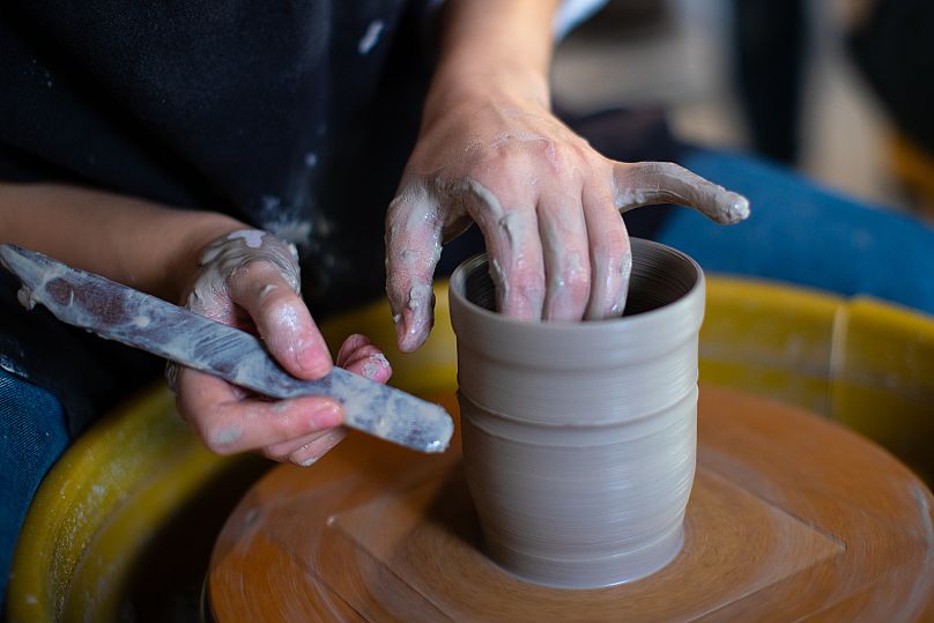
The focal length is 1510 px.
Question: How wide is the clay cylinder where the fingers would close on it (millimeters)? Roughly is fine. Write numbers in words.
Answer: eighty-nine millimetres

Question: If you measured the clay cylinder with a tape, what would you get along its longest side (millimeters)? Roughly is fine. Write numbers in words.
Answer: one hundred thirty-five millimetres

